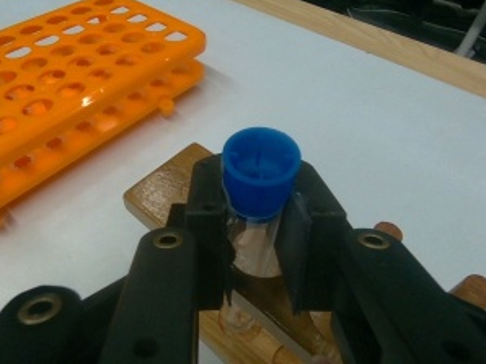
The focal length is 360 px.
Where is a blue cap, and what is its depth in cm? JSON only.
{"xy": [261, 155], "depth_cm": 8.2}
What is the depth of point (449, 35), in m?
1.599
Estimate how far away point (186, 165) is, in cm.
12.7
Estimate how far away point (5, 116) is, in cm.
20.2
